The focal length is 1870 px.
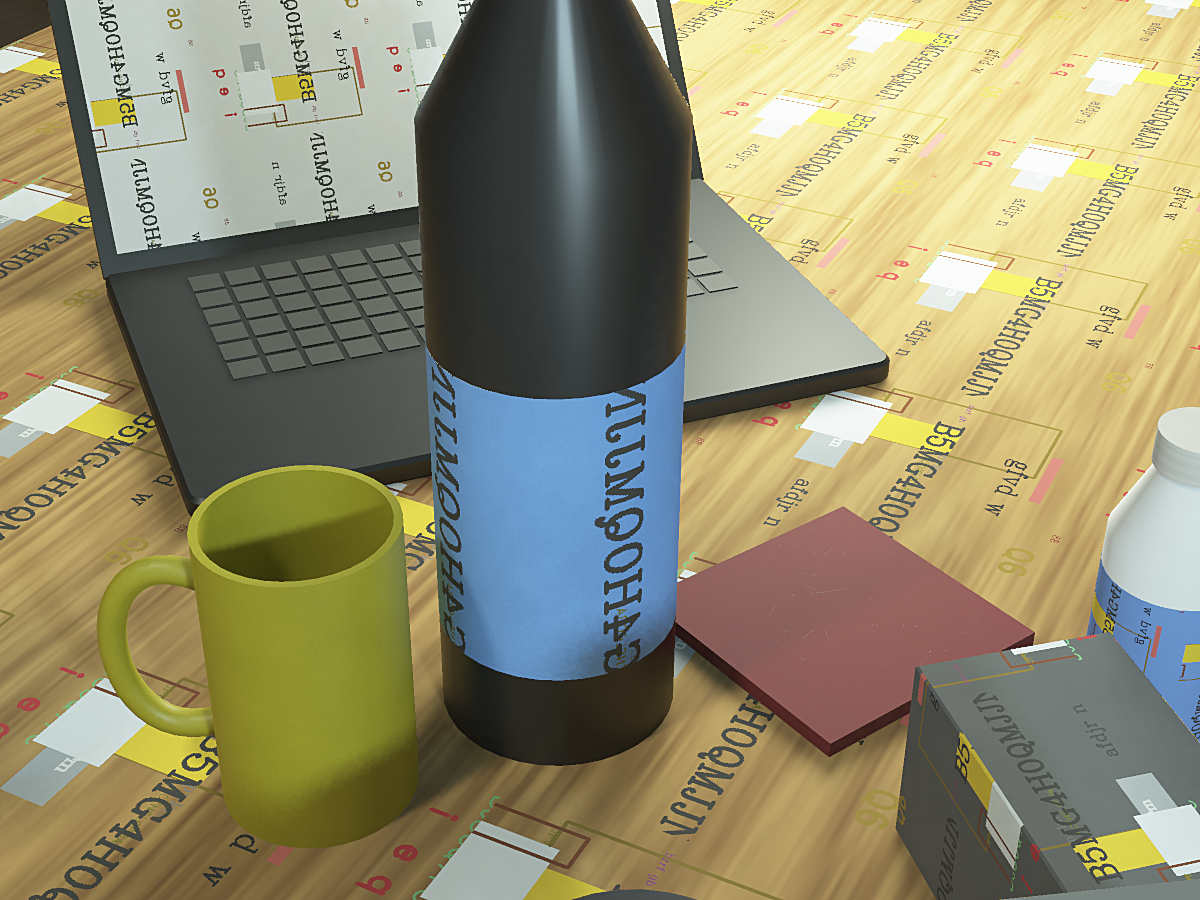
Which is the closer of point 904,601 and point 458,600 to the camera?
point 458,600

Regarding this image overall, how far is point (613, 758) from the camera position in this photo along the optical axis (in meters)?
0.681

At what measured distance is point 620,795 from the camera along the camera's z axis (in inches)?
26.18

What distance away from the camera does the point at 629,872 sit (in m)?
0.633

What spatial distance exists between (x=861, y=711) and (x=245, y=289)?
42.5cm

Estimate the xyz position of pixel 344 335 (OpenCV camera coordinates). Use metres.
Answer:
(-0.126, -0.056, 0.920)

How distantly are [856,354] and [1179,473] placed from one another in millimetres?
310

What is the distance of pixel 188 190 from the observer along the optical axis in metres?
0.988

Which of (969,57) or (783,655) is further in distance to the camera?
(969,57)

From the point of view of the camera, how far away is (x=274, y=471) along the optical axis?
0.637 meters

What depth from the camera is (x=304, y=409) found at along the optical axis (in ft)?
2.830

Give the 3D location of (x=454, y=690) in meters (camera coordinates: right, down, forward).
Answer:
(-0.053, 0.088, 0.686)

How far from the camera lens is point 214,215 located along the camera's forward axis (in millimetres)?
992

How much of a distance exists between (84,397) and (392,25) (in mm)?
279

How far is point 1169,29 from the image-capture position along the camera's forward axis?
1.329 meters

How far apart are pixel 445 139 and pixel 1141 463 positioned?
42.1cm
